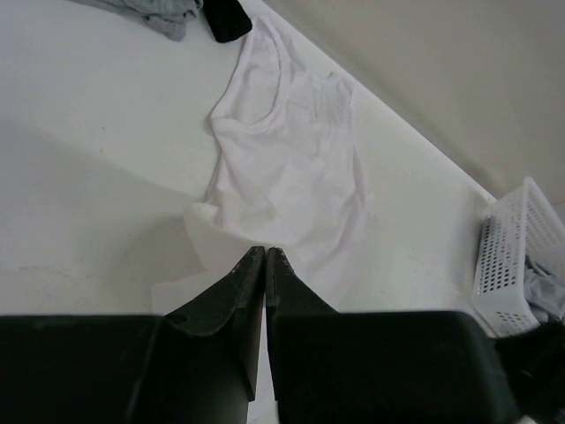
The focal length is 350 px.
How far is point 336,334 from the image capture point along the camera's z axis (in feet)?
0.106

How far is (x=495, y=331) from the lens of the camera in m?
0.649

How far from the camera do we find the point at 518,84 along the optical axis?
609 mm

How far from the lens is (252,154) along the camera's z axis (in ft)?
1.423

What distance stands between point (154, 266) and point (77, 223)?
76 millimetres

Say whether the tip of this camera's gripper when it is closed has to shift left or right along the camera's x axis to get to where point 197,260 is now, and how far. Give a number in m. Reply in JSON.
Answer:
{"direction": "left", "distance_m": 0.076}

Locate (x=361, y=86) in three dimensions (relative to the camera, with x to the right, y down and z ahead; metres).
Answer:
(0.157, -0.240, 0.629)

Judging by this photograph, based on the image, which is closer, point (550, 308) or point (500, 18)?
point (500, 18)

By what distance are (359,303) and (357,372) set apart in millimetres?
465

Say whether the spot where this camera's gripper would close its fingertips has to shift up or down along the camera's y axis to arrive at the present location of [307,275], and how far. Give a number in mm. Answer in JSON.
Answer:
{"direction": "down", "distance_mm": 56}

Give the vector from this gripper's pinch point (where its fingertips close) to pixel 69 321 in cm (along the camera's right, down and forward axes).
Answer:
(-1.6, -0.6, -11.6)

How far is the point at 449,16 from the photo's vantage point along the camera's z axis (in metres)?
0.536

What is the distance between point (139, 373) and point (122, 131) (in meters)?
0.358

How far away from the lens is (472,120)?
2.294 ft

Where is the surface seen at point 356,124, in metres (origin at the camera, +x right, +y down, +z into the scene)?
(0.137, -0.158, 0.584)

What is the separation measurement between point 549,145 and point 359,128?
0.445m

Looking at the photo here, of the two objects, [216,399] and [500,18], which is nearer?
[216,399]

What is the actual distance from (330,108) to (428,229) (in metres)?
0.284

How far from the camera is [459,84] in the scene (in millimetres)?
635

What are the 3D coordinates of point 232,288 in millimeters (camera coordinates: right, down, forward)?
(-12, 20, 96)

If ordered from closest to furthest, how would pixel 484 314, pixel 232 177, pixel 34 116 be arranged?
pixel 34 116 → pixel 232 177 → pixel 484 314

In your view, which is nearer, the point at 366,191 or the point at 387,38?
the point at 366,191

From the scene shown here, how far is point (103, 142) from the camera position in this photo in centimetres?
33.0

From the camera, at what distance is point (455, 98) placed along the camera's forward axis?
663 mm

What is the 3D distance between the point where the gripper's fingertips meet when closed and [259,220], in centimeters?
26.1

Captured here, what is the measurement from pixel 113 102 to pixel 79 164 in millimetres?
77

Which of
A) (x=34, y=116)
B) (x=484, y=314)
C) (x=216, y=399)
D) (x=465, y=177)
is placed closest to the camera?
(x=216, y=399)
